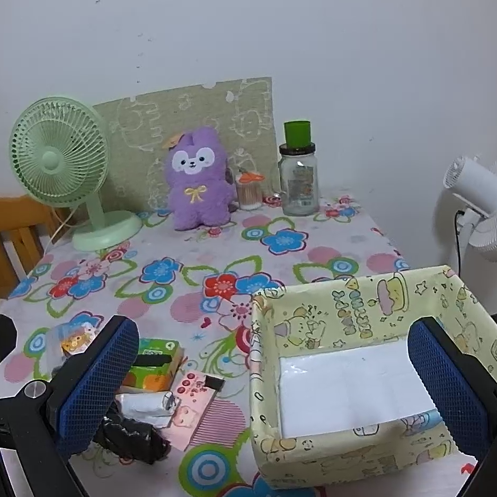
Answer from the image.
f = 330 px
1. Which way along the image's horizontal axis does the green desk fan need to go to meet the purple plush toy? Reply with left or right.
right
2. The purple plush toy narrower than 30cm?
yes
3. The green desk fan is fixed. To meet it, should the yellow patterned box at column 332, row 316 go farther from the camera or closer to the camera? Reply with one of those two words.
farther
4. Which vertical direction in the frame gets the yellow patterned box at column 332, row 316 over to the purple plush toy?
up
